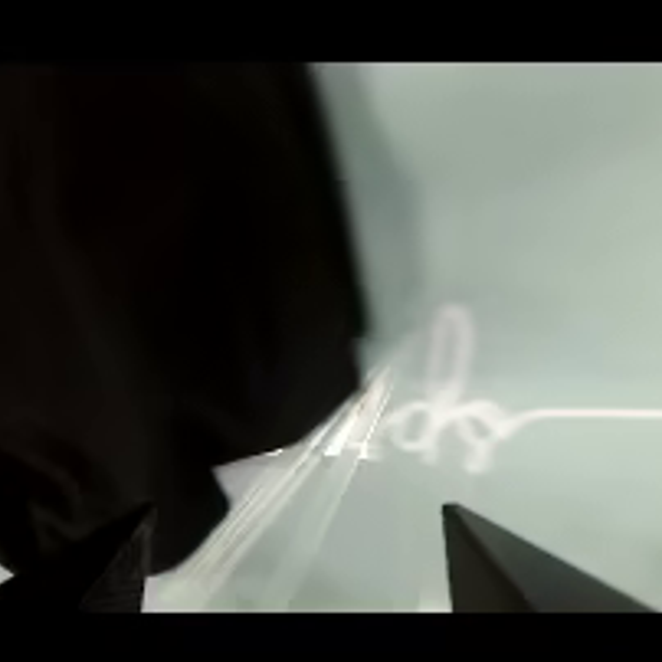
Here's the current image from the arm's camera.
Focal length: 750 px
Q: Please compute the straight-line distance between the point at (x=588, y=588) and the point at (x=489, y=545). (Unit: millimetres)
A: Measured in 3D, the distance from the point at (x=588, y=588) to the point at (x=489, y=545) is 26 mm.
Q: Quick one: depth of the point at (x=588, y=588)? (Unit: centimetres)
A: The range from the camera to the point at (x=588, y=588) is 14.2 cm.
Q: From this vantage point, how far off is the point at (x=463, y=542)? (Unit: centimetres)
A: The z-distance from the camera to the point at (x=463, y=542) is 17.7 cm.
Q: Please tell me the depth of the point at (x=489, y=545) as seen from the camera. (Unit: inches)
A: The distance from the camera to the point at (x=489, y=545) is 6.5 in.
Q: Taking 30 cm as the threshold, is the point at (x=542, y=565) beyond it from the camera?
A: Nope
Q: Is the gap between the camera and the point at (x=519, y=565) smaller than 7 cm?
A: Nope
